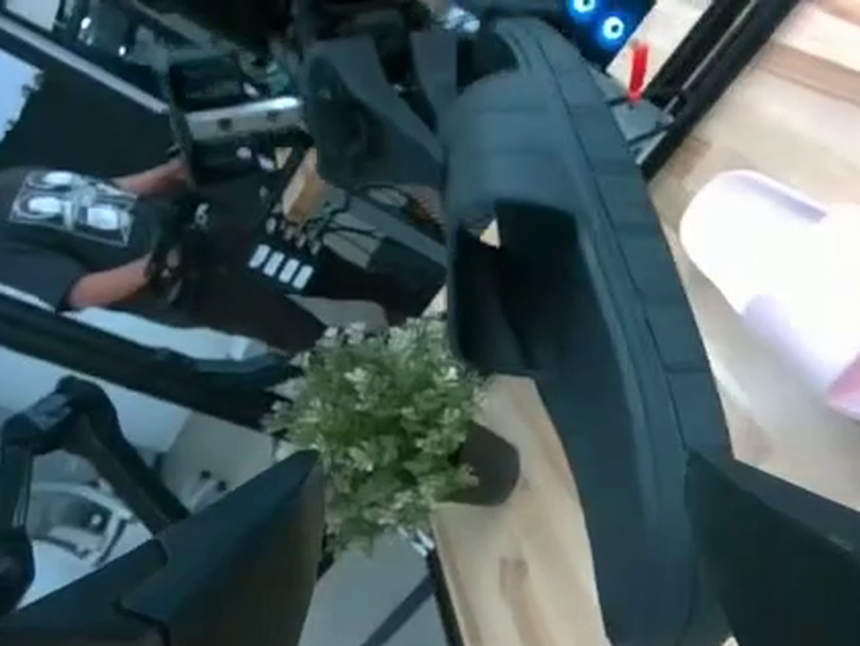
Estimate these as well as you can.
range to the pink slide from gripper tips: 34cm.
